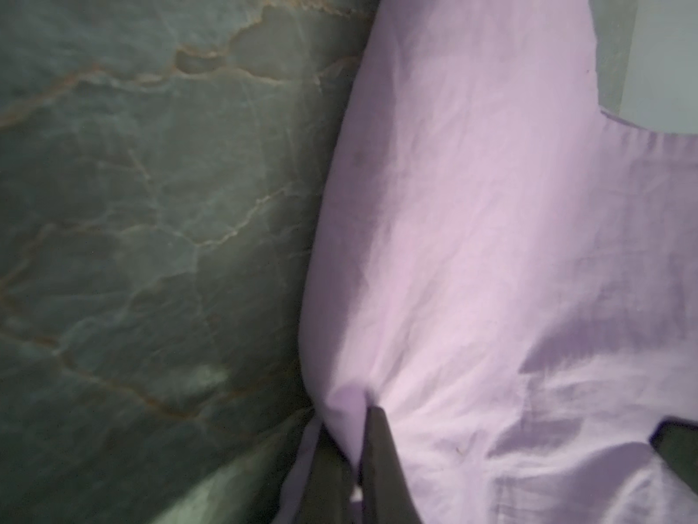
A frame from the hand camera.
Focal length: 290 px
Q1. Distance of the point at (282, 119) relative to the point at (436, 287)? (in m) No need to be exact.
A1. Roughly 0.07 metres

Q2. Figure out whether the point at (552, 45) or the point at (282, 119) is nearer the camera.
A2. The point at (282, 119)

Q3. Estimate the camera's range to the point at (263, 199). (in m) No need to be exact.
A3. Roughly 0.08 metres

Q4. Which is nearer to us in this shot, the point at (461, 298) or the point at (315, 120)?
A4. The point at (315, 120)

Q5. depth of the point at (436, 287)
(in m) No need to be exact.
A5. Roughly 0.10 metres

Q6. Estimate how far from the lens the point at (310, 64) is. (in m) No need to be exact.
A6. Roughly 0.08 metres

